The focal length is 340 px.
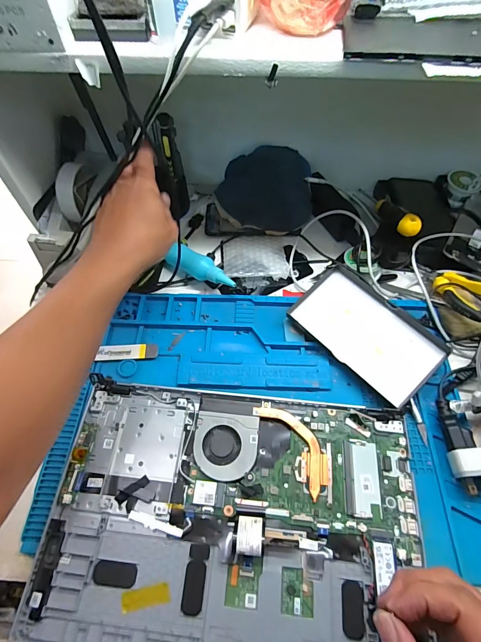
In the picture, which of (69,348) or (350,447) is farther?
(350,447)

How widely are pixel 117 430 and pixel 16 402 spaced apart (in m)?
0.130

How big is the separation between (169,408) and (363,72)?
383 mm

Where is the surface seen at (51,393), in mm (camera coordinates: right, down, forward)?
(-166, 64, 301)

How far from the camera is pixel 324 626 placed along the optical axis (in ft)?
0.969

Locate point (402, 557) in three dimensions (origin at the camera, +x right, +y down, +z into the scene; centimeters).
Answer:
(15.1, 22.0, 31.8)

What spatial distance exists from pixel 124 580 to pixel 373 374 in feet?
1.098

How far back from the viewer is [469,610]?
8.44 inches

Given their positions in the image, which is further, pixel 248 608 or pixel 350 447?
pixel 350 447

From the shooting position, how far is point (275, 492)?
34.7cm

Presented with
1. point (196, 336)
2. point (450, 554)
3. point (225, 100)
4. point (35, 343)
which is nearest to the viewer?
point (35, 343)

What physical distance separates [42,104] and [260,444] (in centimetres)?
52.4

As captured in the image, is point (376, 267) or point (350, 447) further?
point (376, 267)

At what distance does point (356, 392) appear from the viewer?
41.6 centimetres

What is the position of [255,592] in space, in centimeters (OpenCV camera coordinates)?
(1.4, 24.8, 31.1)

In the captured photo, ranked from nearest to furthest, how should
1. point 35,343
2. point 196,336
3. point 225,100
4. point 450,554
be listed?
point 35,343, point 450,554, point 196,336, point 225,100

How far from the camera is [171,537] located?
0.332 m

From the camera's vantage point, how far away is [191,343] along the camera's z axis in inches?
17.80

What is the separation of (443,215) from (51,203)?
0.586 meters

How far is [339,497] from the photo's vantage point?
34.5 centimetres

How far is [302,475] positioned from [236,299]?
0.242 m

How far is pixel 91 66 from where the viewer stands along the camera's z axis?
0.308m

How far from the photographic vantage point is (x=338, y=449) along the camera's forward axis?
369 mm
